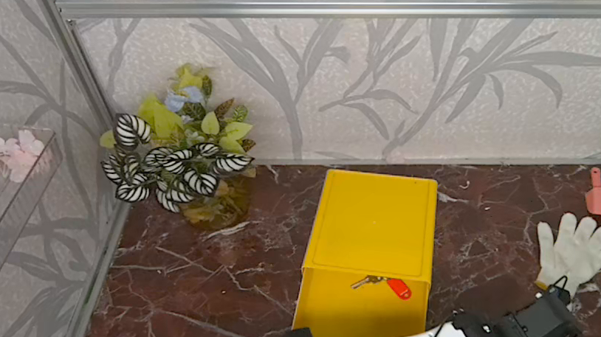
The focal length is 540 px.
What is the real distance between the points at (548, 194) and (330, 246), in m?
0.582
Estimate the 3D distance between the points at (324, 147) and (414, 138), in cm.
20.6
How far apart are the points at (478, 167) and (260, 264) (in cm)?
53.1
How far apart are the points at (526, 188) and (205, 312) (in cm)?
71.7
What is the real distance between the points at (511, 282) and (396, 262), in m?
0.339
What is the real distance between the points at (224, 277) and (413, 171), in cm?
47.1
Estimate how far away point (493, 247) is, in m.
1.087
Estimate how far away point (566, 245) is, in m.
1.085
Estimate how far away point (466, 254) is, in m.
1.076
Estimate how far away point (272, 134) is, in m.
1.212
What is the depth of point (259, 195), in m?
1.176
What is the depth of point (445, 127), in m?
1.206
